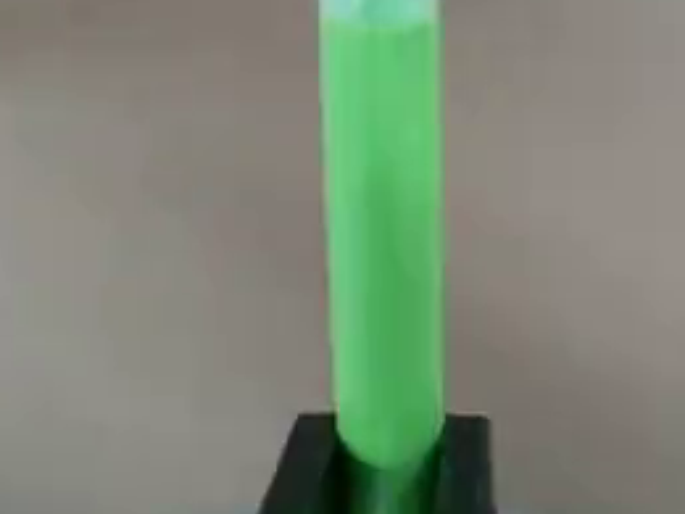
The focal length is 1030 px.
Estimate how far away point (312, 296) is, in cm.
48.4
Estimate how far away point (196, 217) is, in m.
0.490
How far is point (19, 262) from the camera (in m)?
0.485
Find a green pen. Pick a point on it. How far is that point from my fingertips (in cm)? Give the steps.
Where the fingertips would meet: at (395, 470), depth ≈ 15.6 cm
Green pen: at (380, 164), depth ≈ 12.3 cm
Ahead = object depth - fingertip depth = 12.3 - 15.6 = -3.3 cm
Right of the fingertips ≈ 0.0 cm
Down from the fingertips ≈ -4.7 cm
Total distance = √(ahead² + right² + down²) = √((-3.3)² + 0.0² + (-4.7)²) = 5.7 cm
